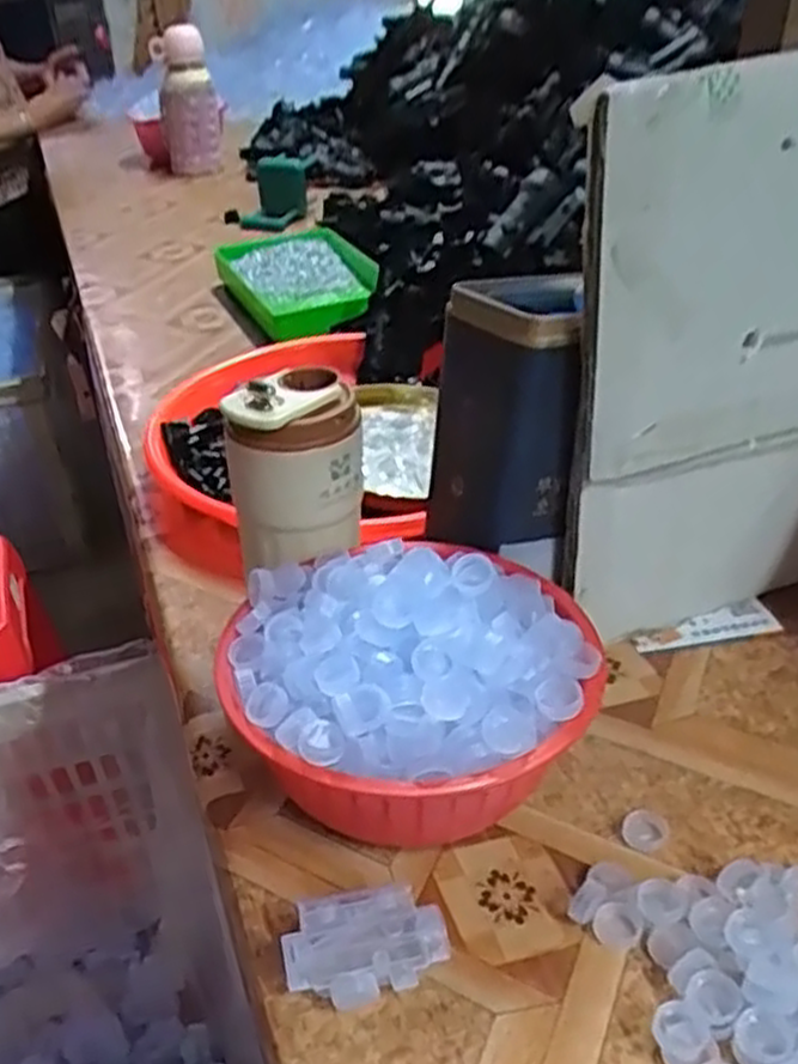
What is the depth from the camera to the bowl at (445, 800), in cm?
44.1
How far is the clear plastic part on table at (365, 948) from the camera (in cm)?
38.3
